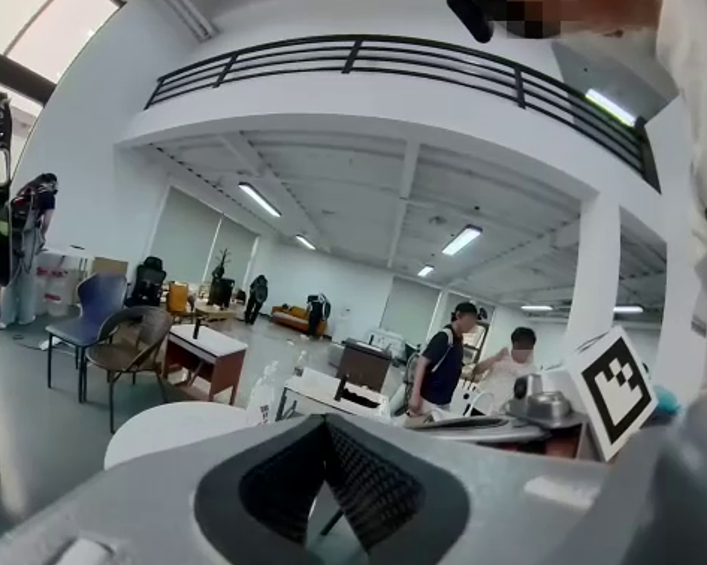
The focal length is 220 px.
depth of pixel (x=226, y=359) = 151 centimetres.
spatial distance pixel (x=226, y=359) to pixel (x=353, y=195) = 268 centimetres.
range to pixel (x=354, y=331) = 472 centimetres.
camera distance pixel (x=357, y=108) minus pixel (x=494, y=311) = -320 centimetres.
